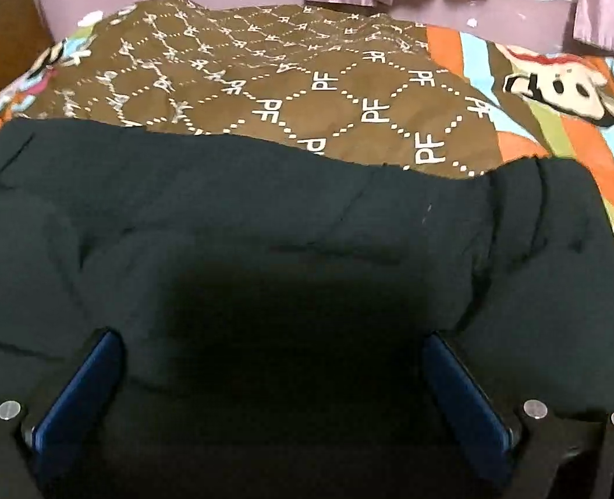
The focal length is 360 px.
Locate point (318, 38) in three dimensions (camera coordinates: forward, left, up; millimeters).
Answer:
(599, -30, 402)

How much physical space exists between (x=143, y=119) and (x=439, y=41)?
579 millimetres

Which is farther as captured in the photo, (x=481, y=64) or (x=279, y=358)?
(x=481, y=64)

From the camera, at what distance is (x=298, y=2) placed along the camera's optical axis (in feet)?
2.649

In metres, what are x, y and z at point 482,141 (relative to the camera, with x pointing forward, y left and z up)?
(0.276, -0.156, 0.092)

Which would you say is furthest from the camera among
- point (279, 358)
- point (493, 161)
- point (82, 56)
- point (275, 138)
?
point (82, 56)

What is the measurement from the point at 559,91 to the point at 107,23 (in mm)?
1029

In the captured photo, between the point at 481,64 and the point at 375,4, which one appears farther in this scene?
the point at 375,4

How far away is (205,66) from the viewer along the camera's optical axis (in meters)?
0.457

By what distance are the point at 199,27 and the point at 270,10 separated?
201 millimetres

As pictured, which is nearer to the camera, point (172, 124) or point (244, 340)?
point (244, 340)

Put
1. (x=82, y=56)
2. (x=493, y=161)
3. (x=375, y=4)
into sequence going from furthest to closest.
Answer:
(x=375, y=4), (x=82, y=56), (x=493, y=161)

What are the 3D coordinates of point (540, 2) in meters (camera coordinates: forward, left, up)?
(0.634, -0.657, 0.645)

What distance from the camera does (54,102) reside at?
1.205ft

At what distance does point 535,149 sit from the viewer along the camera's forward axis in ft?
0.887

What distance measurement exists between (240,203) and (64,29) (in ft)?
4.520

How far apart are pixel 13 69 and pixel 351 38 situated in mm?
1075

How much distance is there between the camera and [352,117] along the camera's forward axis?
0.321 meters

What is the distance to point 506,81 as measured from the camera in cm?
55.9

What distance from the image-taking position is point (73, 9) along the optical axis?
2.743 ft

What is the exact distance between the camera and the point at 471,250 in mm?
136

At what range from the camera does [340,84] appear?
1.134 ft

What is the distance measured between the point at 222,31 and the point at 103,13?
0.638 m
